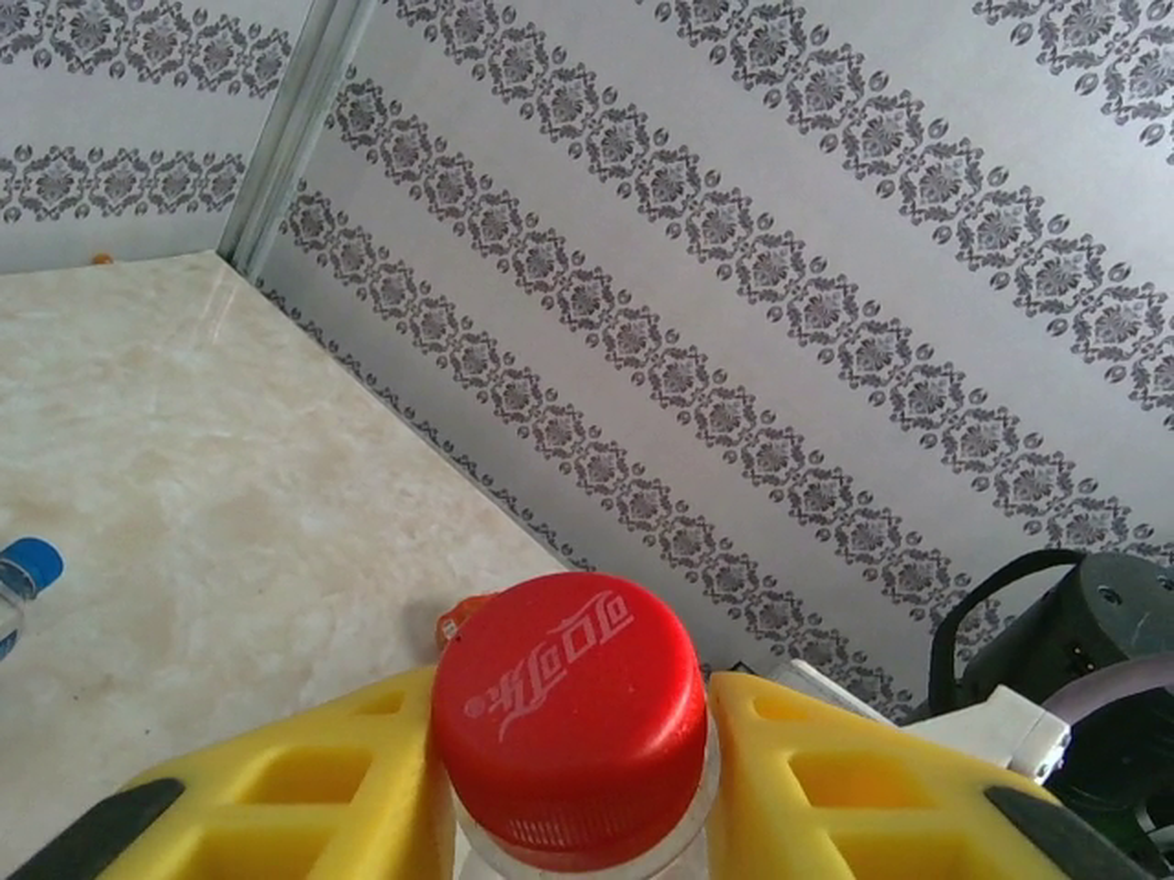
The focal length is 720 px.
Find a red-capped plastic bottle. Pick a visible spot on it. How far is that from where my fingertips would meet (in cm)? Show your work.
Where the fingertips would meet: at (581, 709), depth ≈ 9.4 cm
Red-capped plastic bottle: at (576, 741), depth ≈ 7.0 cm
Forward = object depth - fingertip depth = 7.0 - 9.4 = -2.4 cm
Right of the fingertips ≈ -0.1 cm
Down from the fingertips ≈ -0.5 cm
Total distance = √(forward² + right² + down²) = √((-2.4)² + (-0.1)² + (-0.5)²) = 2.5 cm
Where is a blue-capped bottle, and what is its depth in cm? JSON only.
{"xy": [30, 563], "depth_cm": 39.6}
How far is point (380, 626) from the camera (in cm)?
55.2
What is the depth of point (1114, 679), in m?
0.18
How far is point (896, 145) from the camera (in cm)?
57.4
